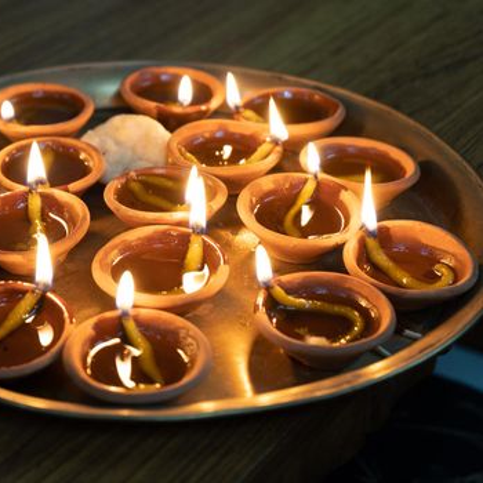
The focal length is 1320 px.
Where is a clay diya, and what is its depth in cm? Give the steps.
Location: (135, 353)
Edges: (64, 351), (210, 356)
Size in pixels = sqrt((210 - 64)^2 + (356 - 351)^2) = 146 px
Actual size: about 6.5 cm
Depth = focal length * actual size / size in pixels = 1320 * 6.5 / 146 = 58.8 cm
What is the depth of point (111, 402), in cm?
56.9
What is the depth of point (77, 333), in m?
0.59
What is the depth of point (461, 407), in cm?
85.9
